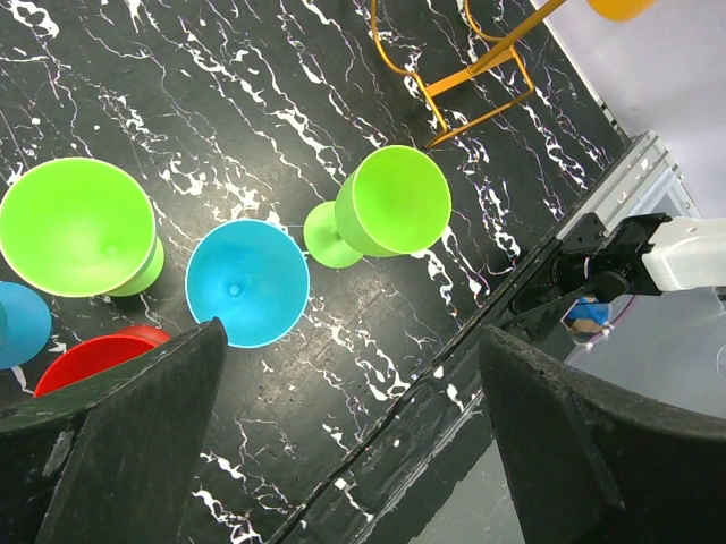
Say the depth of the red cup at (99, 354).

278 mm.

Would the green cup at (389, 210) go between two walls 35 mm apart? (yes/no)

No.

Compute the depth of the green cup at (389, 210) in camera coordinates.

403 mm.

